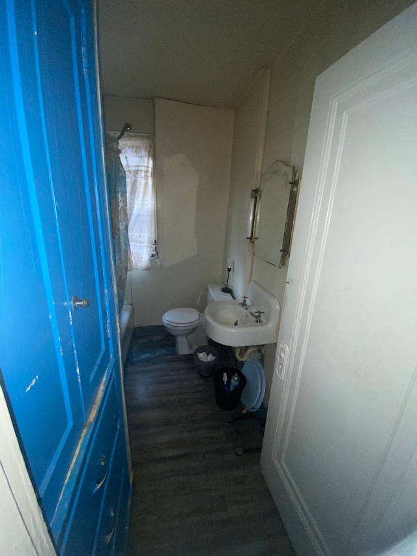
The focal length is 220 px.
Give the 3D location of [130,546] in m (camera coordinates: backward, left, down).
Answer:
(-1.08, 0.38, 1.31)

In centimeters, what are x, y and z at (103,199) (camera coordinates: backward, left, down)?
(-83, 40, -30)

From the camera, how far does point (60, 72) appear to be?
0.54 meters

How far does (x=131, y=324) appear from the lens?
2559 mm

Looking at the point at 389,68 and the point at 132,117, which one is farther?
the point at 132,117

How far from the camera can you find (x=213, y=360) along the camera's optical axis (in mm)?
2127

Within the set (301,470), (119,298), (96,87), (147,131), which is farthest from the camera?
(147,131)

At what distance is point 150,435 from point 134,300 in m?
1.49

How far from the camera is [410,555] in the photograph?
1.43 ft

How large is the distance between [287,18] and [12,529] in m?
2.04

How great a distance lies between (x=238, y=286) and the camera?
85.6 inches

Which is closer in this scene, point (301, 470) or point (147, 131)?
point (301, 470)

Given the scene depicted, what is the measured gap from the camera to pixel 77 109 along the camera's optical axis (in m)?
0.63

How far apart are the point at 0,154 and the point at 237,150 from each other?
229 cm

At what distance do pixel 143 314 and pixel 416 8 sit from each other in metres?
2.84

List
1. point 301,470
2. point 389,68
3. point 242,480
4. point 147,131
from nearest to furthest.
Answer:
point 389,68 < point 301,470 < point 242,480 < point 147,131

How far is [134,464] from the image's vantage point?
1.43m

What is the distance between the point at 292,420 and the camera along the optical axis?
1068mm

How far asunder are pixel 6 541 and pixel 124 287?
179cm

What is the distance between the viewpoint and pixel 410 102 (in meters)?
0.56

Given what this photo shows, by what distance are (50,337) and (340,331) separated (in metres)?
0.88

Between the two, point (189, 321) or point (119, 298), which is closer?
point (119, 298)

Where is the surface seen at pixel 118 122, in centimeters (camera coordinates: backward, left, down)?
(-220, 90, -155)
